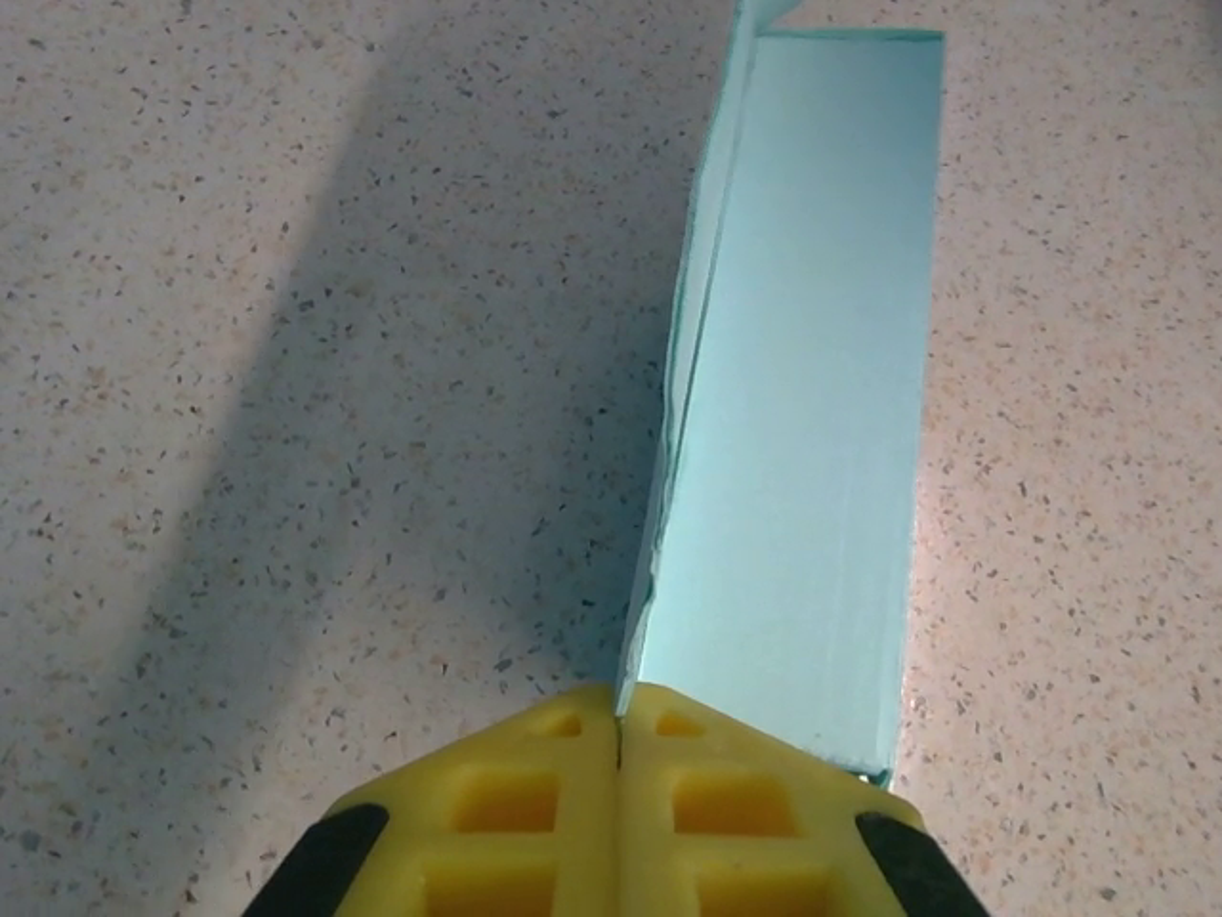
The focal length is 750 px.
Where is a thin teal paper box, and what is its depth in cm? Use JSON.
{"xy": [770, 597], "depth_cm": 11.5}
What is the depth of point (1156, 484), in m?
0.265
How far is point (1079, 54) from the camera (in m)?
0.325
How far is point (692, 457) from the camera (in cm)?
12.3
